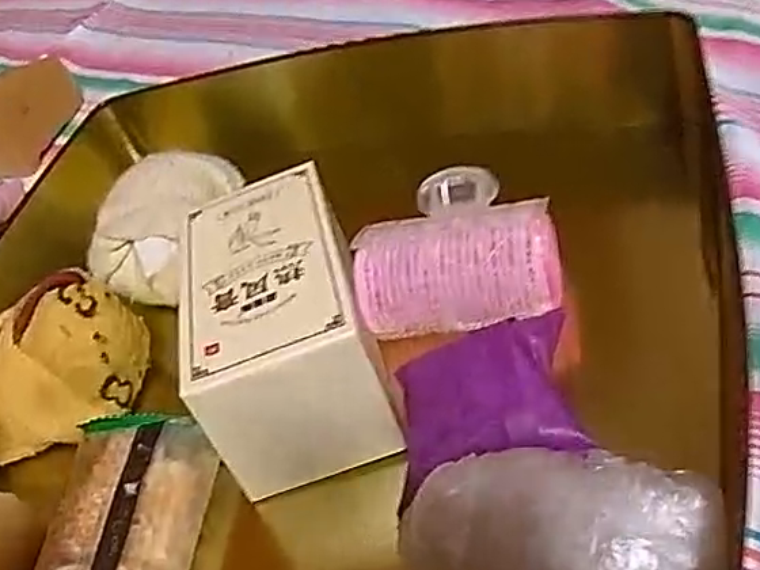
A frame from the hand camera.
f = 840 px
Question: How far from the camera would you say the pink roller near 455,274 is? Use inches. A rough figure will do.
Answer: 10 in

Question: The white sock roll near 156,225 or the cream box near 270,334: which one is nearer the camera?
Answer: the cream box

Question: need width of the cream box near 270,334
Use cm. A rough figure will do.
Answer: 5 cm

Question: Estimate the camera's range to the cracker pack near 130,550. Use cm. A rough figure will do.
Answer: 23 cm

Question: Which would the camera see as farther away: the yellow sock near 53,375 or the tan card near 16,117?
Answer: the tan card

